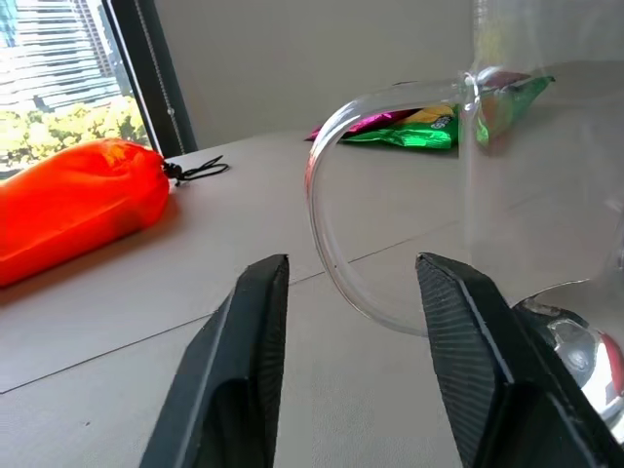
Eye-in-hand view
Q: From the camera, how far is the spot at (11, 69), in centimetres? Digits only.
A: 88.4
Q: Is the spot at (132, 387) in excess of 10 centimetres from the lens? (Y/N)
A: Y.
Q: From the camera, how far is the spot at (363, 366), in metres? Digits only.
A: 0.136
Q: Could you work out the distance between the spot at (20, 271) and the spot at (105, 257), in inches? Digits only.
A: 2.0
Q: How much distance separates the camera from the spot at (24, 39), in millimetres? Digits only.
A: 877
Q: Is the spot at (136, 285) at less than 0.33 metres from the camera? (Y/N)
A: Y.
